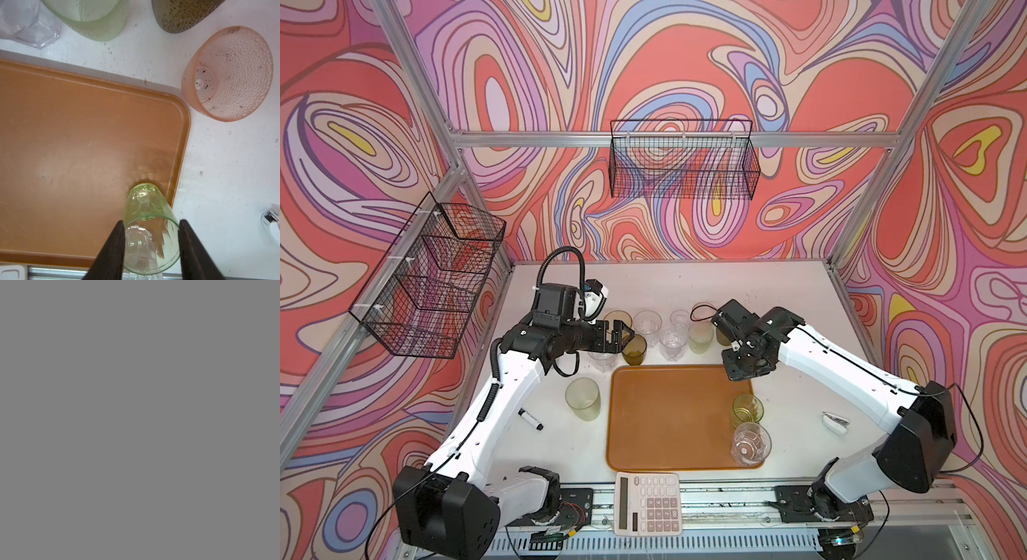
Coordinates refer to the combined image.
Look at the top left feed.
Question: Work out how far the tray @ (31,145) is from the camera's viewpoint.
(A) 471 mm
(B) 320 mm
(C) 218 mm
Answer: C

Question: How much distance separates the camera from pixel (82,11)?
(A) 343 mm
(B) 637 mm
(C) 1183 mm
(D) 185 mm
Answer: D

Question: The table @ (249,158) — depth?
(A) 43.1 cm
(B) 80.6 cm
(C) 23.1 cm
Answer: C

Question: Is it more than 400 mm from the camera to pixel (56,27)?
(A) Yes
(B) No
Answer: B

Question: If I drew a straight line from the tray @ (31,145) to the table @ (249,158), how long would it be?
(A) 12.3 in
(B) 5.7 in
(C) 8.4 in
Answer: A

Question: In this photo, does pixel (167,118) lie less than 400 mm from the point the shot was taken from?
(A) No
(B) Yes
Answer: B

